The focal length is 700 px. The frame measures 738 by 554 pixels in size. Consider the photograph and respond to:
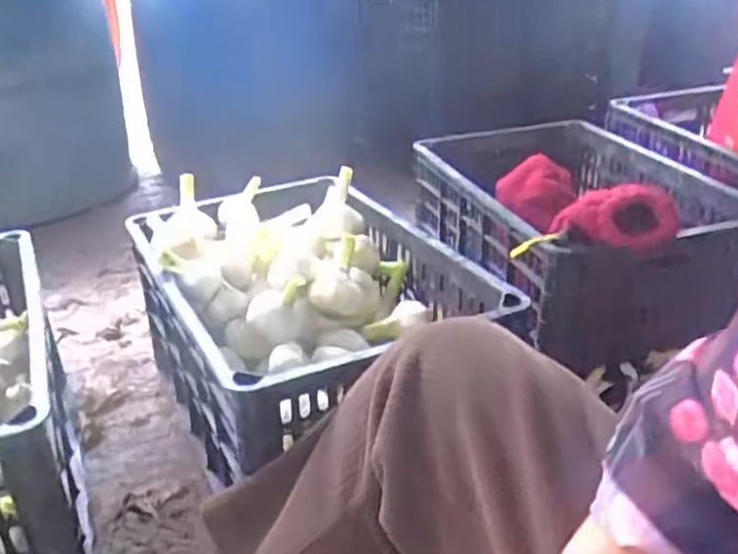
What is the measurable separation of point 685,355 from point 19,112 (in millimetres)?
1507

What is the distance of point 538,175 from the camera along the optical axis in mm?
1087

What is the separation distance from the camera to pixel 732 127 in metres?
1.165

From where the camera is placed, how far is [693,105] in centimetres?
153.6

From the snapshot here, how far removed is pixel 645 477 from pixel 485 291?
0.398 m

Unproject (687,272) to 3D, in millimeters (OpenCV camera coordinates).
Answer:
(377, -5, 859)

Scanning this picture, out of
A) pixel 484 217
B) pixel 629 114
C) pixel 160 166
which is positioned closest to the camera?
pixel 484 217

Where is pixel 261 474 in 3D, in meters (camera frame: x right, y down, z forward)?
(-0.090, 0.165, 0.586)

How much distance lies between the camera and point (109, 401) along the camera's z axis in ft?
3.083

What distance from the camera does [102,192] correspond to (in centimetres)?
174.2

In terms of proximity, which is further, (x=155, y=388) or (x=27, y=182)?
(x=27, y=182)

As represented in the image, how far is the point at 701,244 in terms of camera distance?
842 millimetres

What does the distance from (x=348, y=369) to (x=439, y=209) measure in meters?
0.678

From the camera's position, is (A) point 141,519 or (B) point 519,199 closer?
(A) point 141,519

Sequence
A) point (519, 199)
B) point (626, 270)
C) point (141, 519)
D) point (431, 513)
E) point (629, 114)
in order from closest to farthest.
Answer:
1. point (431, 513)
2. point (141, 519)
3. point (626, 270)
4. point (519, 199)
5. point (629, 114)

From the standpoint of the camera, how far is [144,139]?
6.482 ft

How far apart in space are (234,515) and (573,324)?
1.575 ft

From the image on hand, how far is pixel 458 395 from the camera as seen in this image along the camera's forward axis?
1.592ft

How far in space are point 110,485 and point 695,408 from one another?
2.167 ft

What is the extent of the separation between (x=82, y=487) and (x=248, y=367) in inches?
8.91

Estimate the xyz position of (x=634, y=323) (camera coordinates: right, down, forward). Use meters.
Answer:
(0.324, 0.057, 0.883)

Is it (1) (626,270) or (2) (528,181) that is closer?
(1) (626,270)

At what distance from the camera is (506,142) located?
1.304 metres
